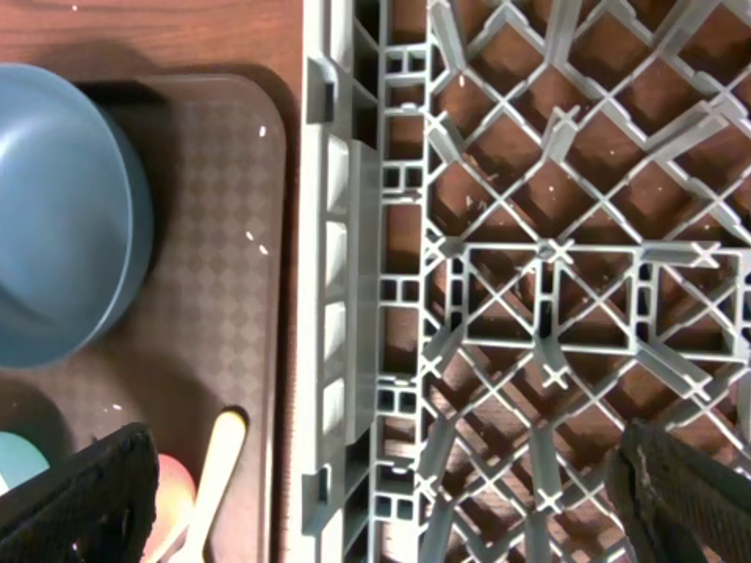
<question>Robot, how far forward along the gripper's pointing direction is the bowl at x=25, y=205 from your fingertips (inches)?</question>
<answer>Approx. 11.7 in.</answer>
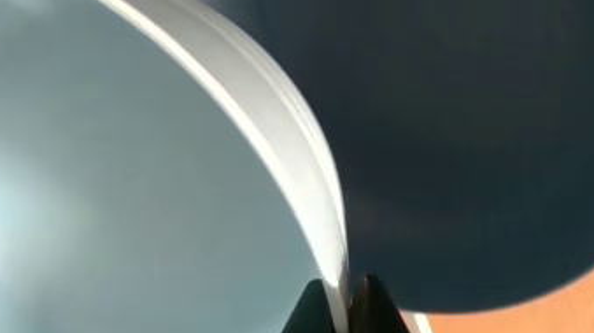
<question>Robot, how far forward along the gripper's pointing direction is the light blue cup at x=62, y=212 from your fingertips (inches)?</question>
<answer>Approx. 1.4 in.</answer>
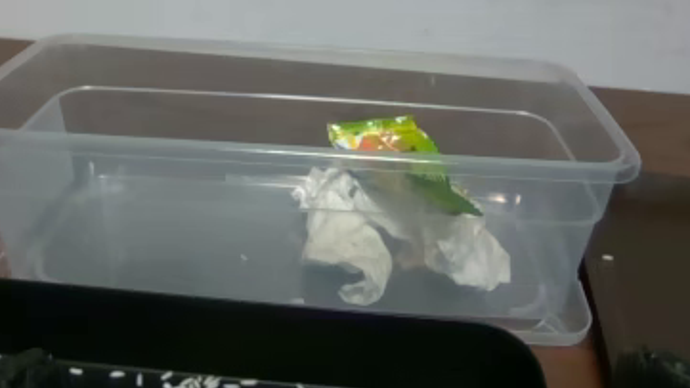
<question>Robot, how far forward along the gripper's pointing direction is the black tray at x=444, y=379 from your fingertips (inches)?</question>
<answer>Approx. 5.6 in.</answer>
